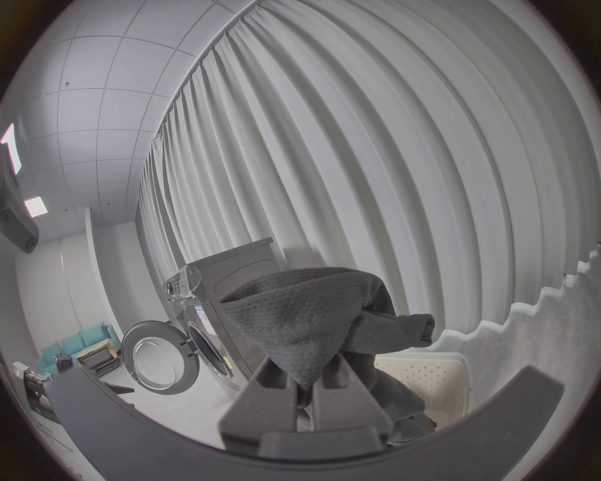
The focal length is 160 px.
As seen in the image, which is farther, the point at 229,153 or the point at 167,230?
the point at 167,230

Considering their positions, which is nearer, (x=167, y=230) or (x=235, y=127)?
(x=235, y=127)

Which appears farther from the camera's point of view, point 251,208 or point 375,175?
point 251,208

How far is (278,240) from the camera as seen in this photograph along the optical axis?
0.935 metres

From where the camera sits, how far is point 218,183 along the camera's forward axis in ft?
3.617

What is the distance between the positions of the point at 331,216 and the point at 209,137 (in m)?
1.193

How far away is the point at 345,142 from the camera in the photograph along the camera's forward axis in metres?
0.666

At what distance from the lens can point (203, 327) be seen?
469mm

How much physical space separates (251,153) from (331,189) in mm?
535

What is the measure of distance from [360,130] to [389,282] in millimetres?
687

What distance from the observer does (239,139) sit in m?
0.907

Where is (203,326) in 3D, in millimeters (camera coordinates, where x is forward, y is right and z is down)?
(466, -337, 299)

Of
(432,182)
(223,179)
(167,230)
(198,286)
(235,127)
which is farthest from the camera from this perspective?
(167,230)

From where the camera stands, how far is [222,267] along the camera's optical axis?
52.1cm

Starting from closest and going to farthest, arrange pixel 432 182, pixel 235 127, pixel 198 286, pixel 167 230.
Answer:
pixel 198 286
pixel 432 182
pixel 235 127
pixel 167 230

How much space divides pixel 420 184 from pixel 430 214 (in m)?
0.134

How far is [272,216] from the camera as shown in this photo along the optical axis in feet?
3.020

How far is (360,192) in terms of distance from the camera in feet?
2.202

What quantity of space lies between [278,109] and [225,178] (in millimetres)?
628

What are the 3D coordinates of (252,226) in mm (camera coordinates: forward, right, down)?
(1030, -318, -85)

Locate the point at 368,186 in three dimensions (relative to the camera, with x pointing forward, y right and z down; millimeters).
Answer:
(683, 300, -238)

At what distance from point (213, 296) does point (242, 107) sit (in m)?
1.164

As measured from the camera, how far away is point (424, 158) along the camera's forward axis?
50.6 cm
